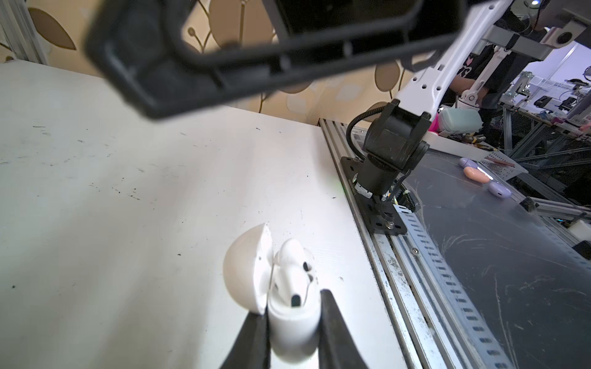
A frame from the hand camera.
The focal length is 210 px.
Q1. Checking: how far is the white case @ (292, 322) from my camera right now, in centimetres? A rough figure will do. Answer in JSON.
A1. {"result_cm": 7}

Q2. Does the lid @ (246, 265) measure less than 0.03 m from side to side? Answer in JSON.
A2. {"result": true}

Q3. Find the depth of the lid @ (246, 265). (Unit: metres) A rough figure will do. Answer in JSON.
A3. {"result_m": 0.08}

